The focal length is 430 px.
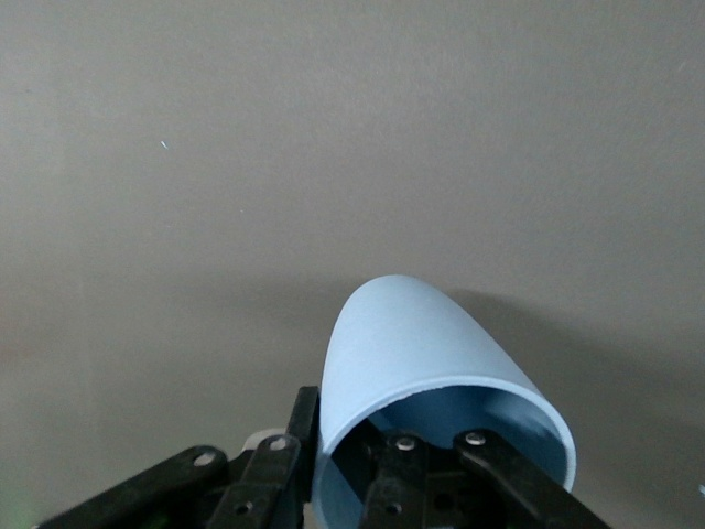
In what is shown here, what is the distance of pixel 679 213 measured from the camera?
0.20 m

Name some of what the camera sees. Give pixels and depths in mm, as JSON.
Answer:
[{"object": "cup", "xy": [407, 342], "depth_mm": 141}]

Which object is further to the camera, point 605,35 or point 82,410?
point 82,410

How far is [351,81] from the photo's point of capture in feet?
0.86

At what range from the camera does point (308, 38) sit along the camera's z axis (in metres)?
0.27

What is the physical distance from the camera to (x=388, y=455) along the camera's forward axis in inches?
4.27

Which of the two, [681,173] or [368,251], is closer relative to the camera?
[681,173]

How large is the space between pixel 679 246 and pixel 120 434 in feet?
1.63

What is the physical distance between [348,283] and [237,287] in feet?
0.32

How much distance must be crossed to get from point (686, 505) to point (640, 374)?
72 mm

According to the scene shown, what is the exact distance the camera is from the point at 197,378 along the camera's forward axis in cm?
36.9

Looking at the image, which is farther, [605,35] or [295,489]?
[605,35]

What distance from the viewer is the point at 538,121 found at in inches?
8.67

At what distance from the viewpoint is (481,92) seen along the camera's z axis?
0.23 metres

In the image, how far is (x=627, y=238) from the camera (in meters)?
0.21

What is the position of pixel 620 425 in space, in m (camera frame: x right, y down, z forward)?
(0.142, 0.084, 0.227)

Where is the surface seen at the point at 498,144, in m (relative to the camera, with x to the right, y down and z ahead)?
(0.077, -0.067, 0.231)

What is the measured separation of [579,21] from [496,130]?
6.1cm
